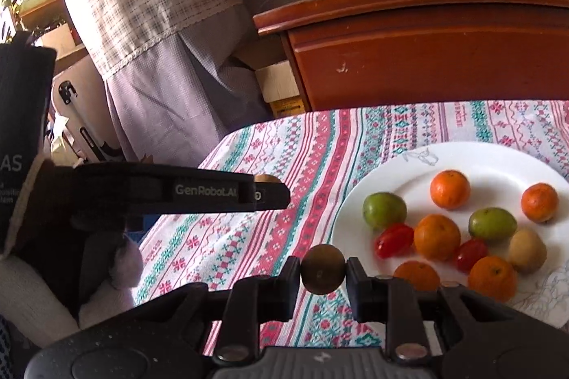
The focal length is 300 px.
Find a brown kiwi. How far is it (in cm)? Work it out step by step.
Pixel: (324, 263)
Endpoints: (323, 244), (323, 294)
Apparent size = 294 - 244 = 50 px
Physical size: about 2.3 cm
Distance = focal length * physical size / apparent size = 300 * 2.3 / 50 = 13.8 cm
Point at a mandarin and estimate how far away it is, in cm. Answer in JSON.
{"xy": [448, 188], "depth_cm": 22.0}
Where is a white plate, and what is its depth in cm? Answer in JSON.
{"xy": [500, 173], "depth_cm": 23.8}
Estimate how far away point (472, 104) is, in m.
0.32
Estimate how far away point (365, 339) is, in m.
0.17
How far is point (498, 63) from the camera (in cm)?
28.7
